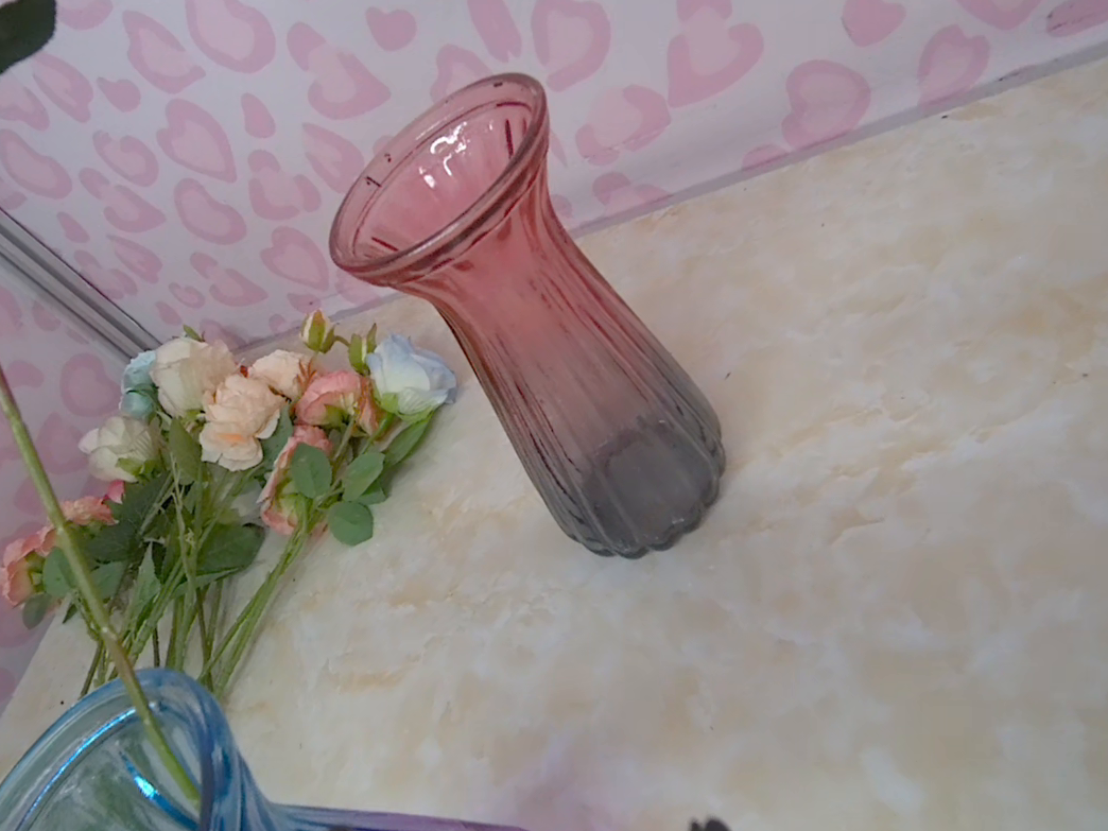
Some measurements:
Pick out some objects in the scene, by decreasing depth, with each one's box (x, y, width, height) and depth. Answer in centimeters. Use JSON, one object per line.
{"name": "green flower stem", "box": [206, 519, 108, 185], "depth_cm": 51.9}
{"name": "red gray glass vase", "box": [330, 74, 395, 483], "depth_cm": 31.0}

